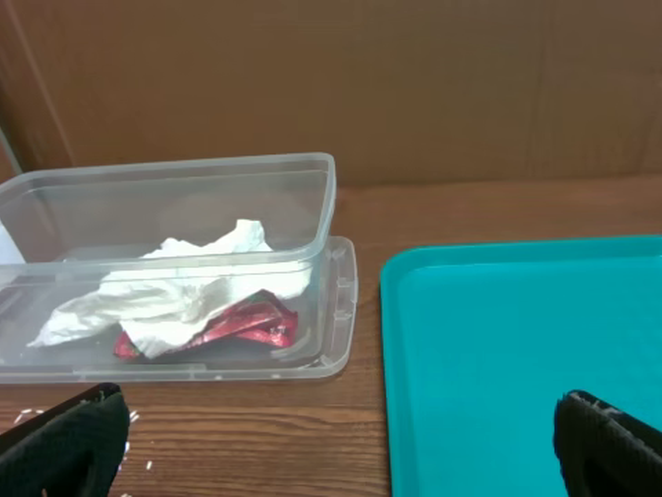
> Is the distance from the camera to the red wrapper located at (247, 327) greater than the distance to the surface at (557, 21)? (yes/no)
no
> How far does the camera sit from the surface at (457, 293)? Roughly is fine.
approximately 38 cm
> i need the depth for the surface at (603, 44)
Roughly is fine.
approximately 49 cm
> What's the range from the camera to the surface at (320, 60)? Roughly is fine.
approximately 54 cm
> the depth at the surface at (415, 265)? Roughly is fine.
approximately 42 cm
